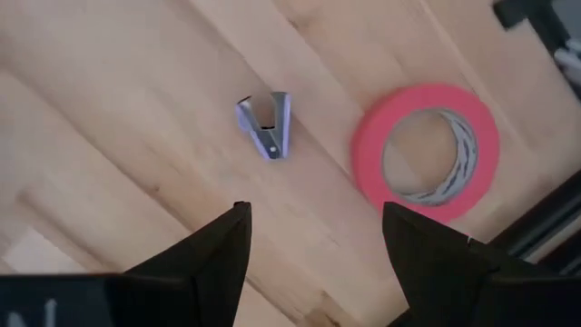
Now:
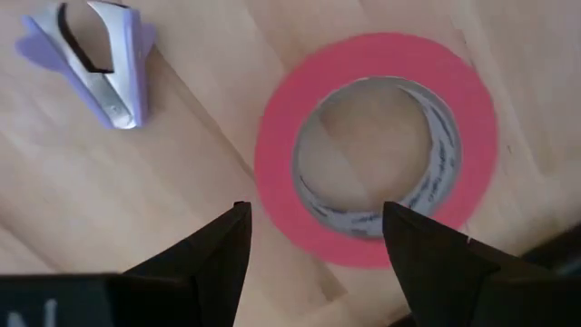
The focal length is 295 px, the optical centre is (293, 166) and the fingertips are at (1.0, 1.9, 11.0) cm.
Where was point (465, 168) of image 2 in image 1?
[482, 153]
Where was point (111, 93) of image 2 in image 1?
[270, 139]
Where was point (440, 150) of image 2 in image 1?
[464, 144]
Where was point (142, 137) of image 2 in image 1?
[281, 164]
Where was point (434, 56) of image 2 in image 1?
[455, 93]
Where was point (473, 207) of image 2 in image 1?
[491, 179]
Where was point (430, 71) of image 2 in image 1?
[454, 101]
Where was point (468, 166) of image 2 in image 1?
[484, 151]
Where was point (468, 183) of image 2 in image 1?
[486, 161]
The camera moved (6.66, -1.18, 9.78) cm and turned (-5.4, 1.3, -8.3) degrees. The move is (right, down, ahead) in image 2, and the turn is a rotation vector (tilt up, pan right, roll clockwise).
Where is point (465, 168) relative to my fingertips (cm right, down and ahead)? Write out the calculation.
Same point in image 1: (482, 153)
Lens distortion: small, but there's too little parallax to triangulate reliably
Depth ≈ 14.7 cm
Right of the camera = (x - centre x) × depth / focal length = (465 - 293) × 14.7 / 295 = 8.6 cm
Down from the camera = (y - centre y) × depth / focal length = (168 - 166) × 14.7 / 295 = 0.1 cm
Offset = (right, down, depth) - fingertips = (8.6, 0.1, 14.7) - (1.0, 1.9, 11.0) = (7.6, -1.8, 3.7) cm
Between the fingers? no
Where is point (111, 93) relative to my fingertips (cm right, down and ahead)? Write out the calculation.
Same point in image 1: (270, 139)
Lens distortion: small
Without the rotation = (270, 139) rotated by (5.4, -1.3, 8.3) degrees = (269, 107)
Disparity in x = 269 - 111 = 158 px
Pixels from centre = 269 - 293 = -24 px
Depth = (focal length × move right - pixels from centre × move ahead) / disparity = (295 × 6.66 - (-24) × 9.78) / 158 = (1964.7 - (-234.72)) / 158 = 2199.42 / 158 = 13.9 cm
Right of the camera = (x - centre x) × depth / focal length = (111 - 293) × 13.9 / 295 = -8.6 cm
Down from the camera = (y - centre y) × depth / focal length = (93 - 166) × 13.9 / 295 = -3.4 cm
Offset = (right, down, depth) - fingertips = (-8.6, -3.4, 13.9) - (1.0, 1.9, 11.0) = (-9.6, -5.3, 2.9) cm
Between the fingers? no
